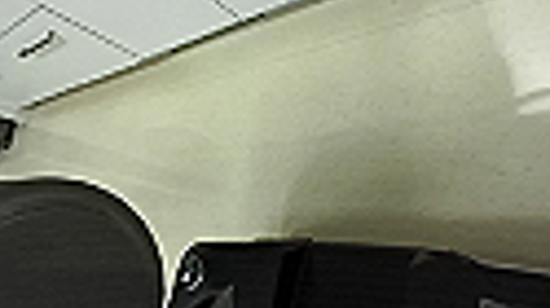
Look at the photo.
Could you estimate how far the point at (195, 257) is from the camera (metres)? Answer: 0.693 meters.
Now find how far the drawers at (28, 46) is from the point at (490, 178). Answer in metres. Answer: 1.555 meters.
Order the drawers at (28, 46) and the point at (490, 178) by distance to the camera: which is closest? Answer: The point at (490, 178).
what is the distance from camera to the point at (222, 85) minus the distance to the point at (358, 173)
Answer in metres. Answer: 0.393 meters.
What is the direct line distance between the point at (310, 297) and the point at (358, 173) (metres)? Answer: 0.355 meters.
